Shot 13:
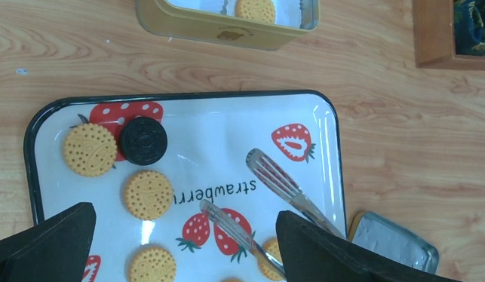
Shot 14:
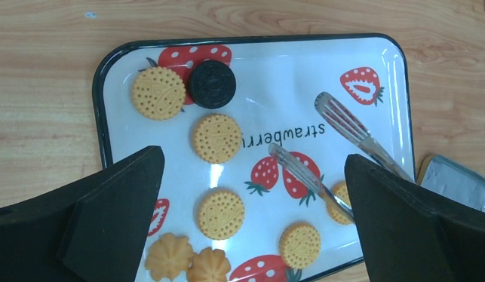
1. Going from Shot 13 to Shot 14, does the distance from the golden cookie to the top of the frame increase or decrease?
Decrease
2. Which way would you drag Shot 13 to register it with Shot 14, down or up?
Up
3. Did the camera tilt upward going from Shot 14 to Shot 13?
Yes
